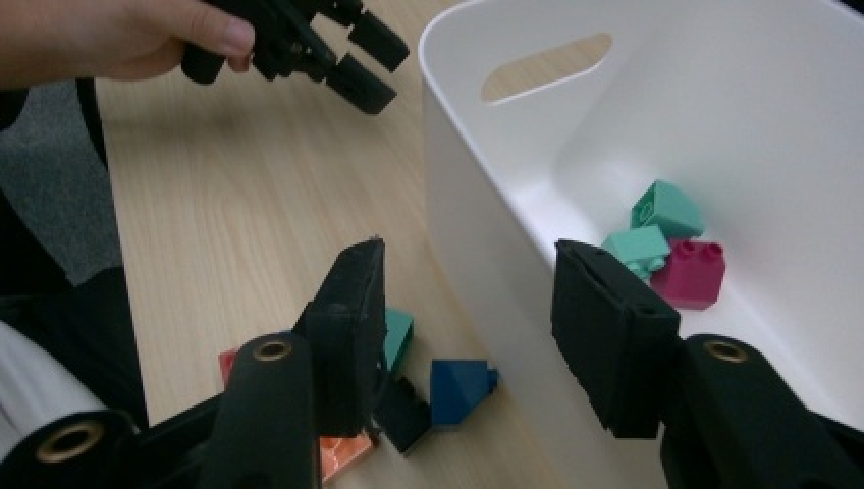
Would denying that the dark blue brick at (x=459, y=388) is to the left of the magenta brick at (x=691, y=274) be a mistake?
yes

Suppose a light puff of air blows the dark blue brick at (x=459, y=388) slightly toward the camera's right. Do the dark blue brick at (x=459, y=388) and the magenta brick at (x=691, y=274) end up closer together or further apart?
closer together

